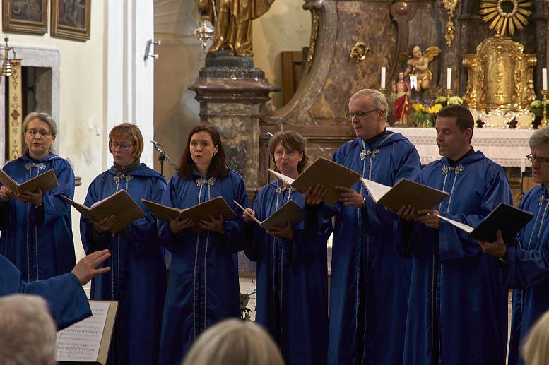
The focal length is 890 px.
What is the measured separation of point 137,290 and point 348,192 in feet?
4.73

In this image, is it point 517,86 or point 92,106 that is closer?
point 92,106

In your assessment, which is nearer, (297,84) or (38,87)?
(38,87)

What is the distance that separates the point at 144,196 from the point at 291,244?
3.21 feet

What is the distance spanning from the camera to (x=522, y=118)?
41.7 feet

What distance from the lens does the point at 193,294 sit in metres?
5.18

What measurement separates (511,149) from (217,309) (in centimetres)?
793

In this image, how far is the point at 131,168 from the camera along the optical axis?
17.9 feet

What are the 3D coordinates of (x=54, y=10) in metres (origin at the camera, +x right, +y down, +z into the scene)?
(-2.40, -1.88, 9.69)

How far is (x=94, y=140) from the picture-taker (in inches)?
414

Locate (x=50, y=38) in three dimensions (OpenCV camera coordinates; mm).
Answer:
(-2430, -1564, 9654)

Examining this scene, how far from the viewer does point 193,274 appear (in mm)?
5196

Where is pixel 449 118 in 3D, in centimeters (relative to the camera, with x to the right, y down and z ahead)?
(94, -35, 480)

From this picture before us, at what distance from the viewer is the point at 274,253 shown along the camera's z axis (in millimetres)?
5273

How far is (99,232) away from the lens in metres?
5.27

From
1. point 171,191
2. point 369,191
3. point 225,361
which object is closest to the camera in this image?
point 225,361

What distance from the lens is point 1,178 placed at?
525cm

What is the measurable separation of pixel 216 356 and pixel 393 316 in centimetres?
346

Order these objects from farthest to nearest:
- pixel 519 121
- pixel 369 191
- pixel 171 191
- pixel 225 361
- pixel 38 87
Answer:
pixel 519 121 > pixel 38 87 > pixel 171 191 > pixel 369 191 > pixel 225 361

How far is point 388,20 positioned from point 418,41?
57cm

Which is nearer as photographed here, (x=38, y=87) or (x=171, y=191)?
(x=171, y=191)

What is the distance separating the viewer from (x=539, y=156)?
447cm

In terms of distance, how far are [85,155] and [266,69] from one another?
5.20 metres
